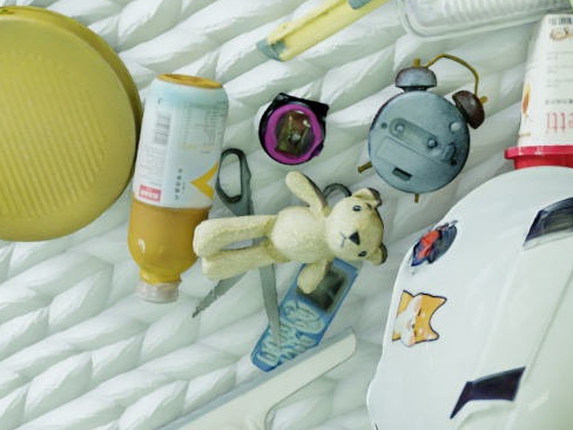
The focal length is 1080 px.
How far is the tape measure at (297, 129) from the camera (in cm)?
89.4
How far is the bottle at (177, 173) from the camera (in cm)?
89.5
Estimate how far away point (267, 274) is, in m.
0.913
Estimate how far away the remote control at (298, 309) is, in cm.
94.0
